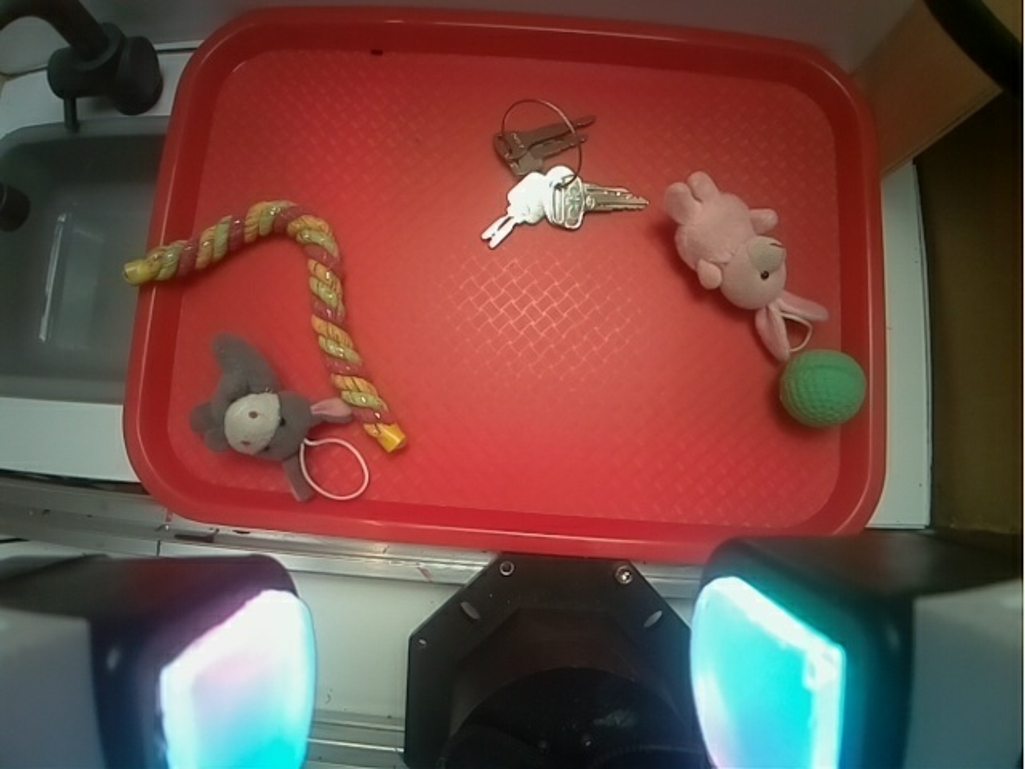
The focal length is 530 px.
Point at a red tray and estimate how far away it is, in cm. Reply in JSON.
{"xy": [481, 483], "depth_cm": 28.5}
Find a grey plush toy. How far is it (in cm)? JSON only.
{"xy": [249, 417], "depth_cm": 25.0}
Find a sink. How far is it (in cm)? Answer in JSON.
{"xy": [56, 255], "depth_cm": 31.3}
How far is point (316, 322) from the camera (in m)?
0.282
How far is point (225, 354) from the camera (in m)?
0.266
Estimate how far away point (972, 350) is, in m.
0.265
